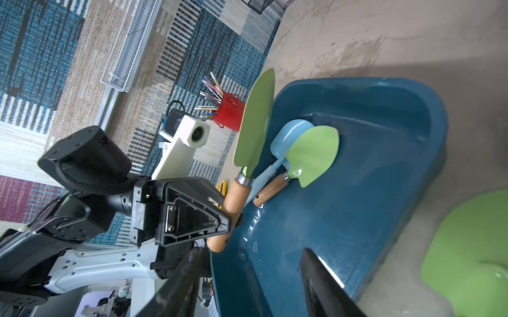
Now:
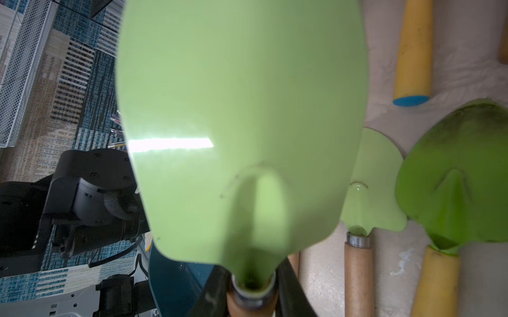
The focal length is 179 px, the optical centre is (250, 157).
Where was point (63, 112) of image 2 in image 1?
[165, 68]
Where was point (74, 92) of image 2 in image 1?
[177, 49]
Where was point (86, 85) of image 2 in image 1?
[188, 44]
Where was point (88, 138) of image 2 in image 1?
[180, 96]
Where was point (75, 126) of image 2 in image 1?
[172, 82]
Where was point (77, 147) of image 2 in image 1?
[170, 103]
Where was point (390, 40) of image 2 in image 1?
out of view
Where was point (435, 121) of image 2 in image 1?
out of view
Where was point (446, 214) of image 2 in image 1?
out of view
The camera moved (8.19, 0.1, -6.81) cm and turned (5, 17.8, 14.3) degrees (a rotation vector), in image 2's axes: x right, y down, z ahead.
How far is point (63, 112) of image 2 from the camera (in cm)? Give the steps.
Same point in image 1: (165, 68)
Lens distortion: small, but non-square pixels can throw off triangulation
Depth by eye ≈ 55.9 cm
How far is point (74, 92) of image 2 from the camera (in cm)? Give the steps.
Same point in image 1: (177, 49)
Lens distortion: small, but non-square pixels can throw off triangulation
Depth by eye ≈ 57.3 cm
